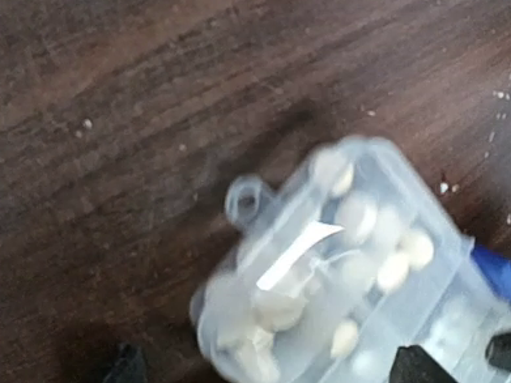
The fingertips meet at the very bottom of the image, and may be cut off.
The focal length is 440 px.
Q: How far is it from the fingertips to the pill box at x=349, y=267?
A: Distance from the fingertips to the pill box: 1.3 inches.
